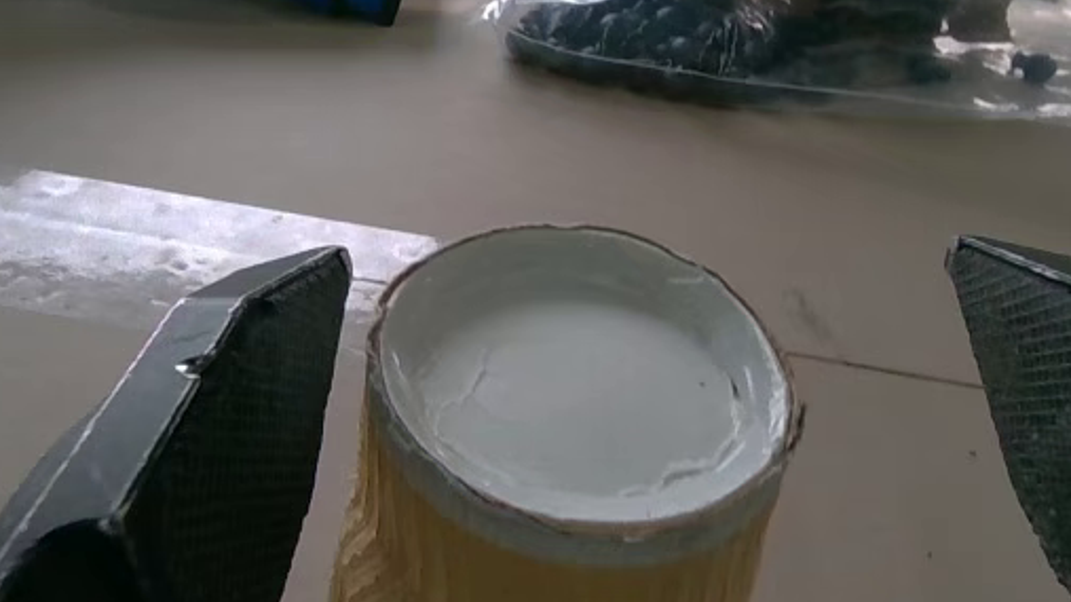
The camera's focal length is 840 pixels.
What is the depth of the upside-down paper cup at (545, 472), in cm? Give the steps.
Actual size ≈ 4.1 cm
Opposite edges: (359, 440), (773, 511)
Size in pixels = √((773 − 359)² + (511 − 440)²) = 420 px
Distance from the camera = focal length × actual size / size in pixels = 840 × 4.1 / 420 = 8.2 cm
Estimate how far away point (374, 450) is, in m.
0.080
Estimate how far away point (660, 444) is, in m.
0.079
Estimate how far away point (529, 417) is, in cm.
7.9
